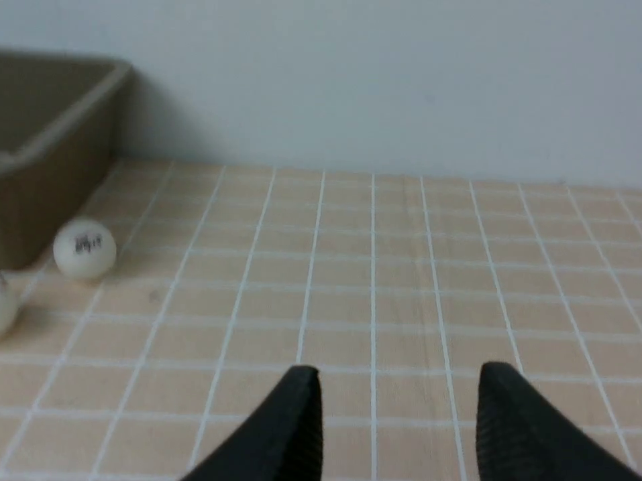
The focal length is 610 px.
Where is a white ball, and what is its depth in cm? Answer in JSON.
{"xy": [83, 245], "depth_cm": 41.3}
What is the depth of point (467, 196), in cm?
57.9
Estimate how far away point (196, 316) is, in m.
0.413
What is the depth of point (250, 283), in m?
0.447
